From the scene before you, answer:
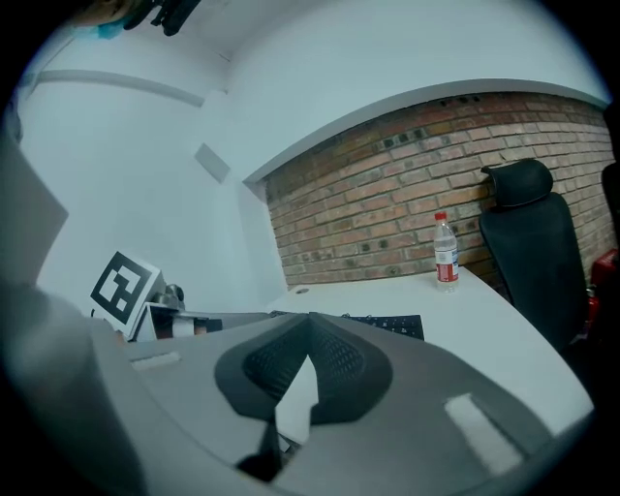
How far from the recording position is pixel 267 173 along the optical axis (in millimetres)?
834

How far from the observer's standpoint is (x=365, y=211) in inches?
24.95

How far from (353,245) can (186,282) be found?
837mm

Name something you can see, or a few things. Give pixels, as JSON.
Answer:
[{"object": "keyboard", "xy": [387, 325]}]

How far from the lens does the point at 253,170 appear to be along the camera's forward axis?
0.749 m

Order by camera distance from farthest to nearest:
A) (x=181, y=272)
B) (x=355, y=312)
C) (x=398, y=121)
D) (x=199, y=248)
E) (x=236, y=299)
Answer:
(x=236, y=299) > (x=199, y=248) > (x=181, y=272) > (x=398, y=121) > (x=355, y=312)

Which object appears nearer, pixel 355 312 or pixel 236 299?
pixel 355 312

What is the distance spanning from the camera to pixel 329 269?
2.482 feet

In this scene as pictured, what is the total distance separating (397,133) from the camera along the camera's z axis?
50.5 cm

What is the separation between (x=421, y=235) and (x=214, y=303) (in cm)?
103.7

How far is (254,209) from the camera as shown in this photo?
2.824 ft

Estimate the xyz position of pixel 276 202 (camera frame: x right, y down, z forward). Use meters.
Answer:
(-0.214, -0.267, 0.900)

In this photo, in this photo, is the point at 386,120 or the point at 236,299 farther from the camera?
the point at 236,299

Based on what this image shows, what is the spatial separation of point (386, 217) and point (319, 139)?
486mm

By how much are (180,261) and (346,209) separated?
85.4cm

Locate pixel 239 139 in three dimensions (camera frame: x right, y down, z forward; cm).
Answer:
(-45.8, -68.3, 78.1)

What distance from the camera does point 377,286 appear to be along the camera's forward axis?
1.853 feet

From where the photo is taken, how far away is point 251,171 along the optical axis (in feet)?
2.481
